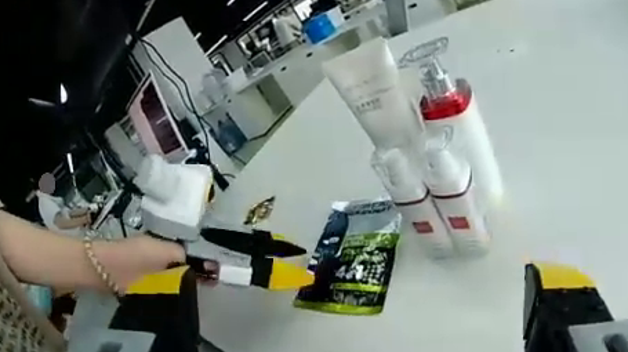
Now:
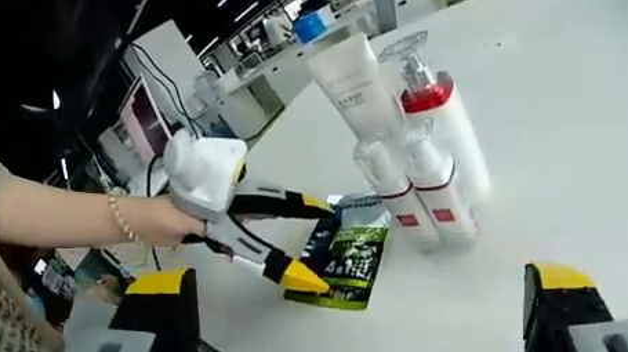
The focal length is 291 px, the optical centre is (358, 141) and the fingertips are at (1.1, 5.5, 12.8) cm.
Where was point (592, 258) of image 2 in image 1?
[601, 265]
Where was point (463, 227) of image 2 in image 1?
[476, 234]
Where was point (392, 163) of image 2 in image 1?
[410, 171]
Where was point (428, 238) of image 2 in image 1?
[441, 244]
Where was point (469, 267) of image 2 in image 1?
[482, 274]
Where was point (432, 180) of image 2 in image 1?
[450, 188]
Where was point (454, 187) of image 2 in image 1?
[471, 195]
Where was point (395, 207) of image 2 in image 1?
[410, 214]
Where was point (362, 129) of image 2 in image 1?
[379, 135]
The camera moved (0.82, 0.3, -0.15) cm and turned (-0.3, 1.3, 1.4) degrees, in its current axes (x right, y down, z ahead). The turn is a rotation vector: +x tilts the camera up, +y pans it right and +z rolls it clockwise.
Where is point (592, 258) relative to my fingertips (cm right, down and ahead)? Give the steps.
Same point in image 1: (601, 265)
Lens distortion: too large to triangulate
Depth ≈ 14.7 cm
Right of the camera ≈ 17.0 cm
Down from the camera ≈ 8.5 cm
From the fingertips = (right, down, depth) - fingertips = (17.0, 8.5, 14.7) - (1.1, 5.5, 12.8) = (15.9, 3.0, 1.9) cm
Between the fingers? no
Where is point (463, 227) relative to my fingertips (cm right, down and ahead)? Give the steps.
Same point in image 1: (476, 234)
Lens distortion: too large to triangulate
Depth ≈ 20.9 cm
Right of the camera ≈ 8.1 cm
Down from the camera ≈ 6.6 cm
From the fingertips = (right, down, depth) - fingertips = (8.1, 6.6, 20.9) - (1.1, 5.5, 12.8) = (7.0, 1.1, 8.1) cm
Between the fingers? no
